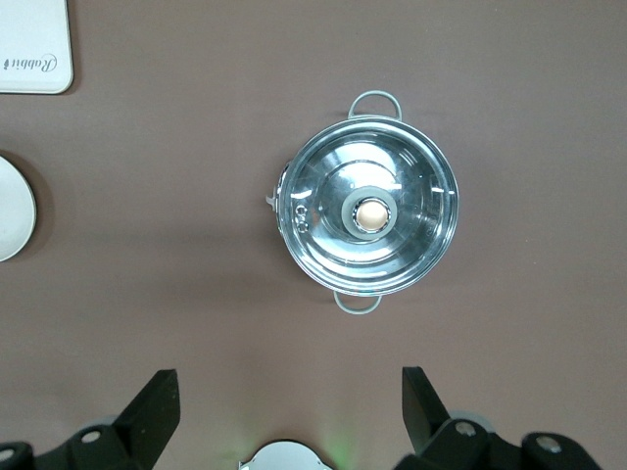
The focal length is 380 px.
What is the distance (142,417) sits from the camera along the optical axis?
0.387 feet

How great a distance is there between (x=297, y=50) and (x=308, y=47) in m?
0.02

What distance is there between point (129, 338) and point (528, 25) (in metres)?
0.85

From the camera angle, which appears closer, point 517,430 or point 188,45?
point 188,45

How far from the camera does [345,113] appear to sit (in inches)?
24.12

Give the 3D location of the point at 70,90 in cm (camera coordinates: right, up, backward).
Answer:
(-40.4, 24.0, -61.6)

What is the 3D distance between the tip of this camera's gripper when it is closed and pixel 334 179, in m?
0.45

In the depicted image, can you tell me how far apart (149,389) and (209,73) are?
1.907ft

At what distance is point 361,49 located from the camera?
59.3 centimetres

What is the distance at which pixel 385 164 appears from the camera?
1.920ft

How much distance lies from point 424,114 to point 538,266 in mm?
327

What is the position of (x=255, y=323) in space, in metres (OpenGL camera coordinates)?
(-0.109, -0.157, -0.682)

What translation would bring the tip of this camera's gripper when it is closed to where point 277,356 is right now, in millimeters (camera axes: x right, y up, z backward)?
(-59, -160, -528)

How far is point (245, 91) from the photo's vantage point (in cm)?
60.9

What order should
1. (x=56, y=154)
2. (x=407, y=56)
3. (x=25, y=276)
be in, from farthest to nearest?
(x=25, y=276) → (x=56, y=154) → (x=407, y=56)

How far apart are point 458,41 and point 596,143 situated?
0.28 m

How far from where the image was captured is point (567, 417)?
27.49 inches

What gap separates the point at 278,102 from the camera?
24.05 inches

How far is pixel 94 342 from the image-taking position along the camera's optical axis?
0.70m

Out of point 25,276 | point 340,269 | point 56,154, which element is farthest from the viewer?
point 25,276

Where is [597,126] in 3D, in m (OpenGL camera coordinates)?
(0.452, 0.177, -0.604)

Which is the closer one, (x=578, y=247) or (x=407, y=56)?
(x=407, y=56)

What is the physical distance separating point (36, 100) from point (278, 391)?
0.65 meters

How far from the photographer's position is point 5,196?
63.7cm

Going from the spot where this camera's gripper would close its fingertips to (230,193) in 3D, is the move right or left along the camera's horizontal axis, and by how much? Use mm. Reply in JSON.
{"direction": "left", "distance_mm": 133}

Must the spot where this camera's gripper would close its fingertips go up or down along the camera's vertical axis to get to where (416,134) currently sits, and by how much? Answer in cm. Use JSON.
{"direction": "up", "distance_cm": 19.2}

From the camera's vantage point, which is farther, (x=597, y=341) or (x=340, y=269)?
(x=597, y=341)
